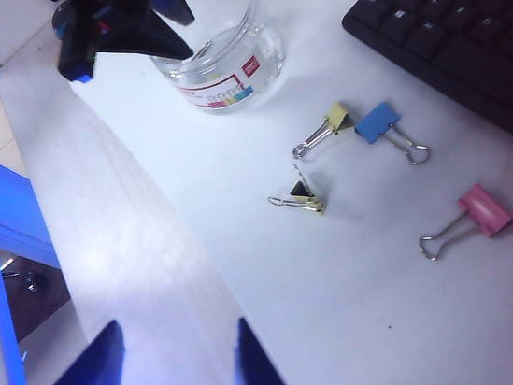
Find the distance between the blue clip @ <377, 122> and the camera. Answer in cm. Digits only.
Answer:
28.6
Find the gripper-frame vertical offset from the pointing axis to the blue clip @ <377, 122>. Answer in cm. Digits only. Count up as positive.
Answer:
-4.7
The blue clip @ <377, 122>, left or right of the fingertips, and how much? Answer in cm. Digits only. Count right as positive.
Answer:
11.0
